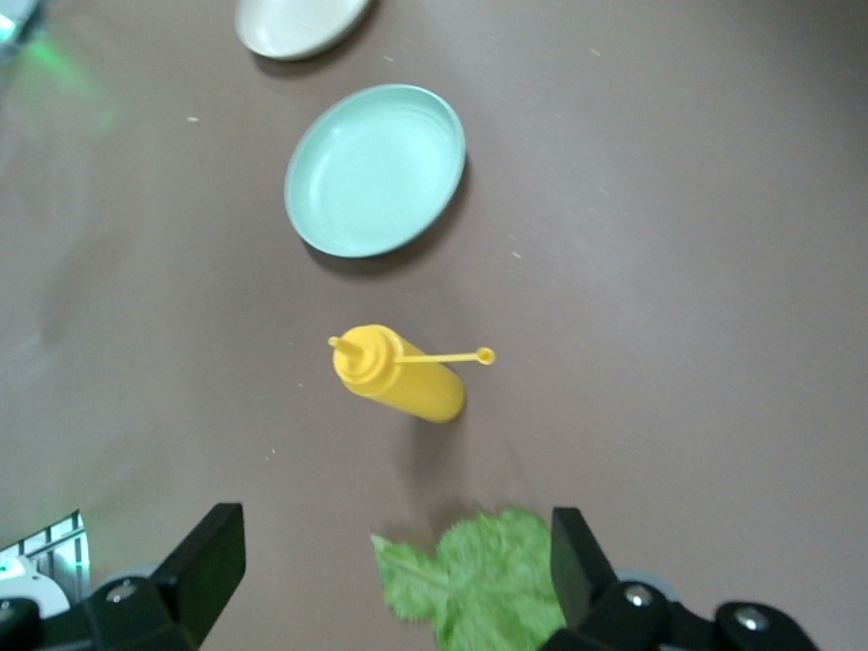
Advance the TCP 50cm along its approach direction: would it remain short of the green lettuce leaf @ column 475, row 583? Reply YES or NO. NO
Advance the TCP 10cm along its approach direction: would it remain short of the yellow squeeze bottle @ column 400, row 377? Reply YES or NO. YES
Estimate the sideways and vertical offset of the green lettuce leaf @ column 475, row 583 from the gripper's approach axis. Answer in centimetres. 4.2cm right / 16.0cm down
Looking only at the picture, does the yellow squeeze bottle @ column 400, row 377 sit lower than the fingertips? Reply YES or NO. NO
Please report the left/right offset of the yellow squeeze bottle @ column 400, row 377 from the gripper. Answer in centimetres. 1.1cm left
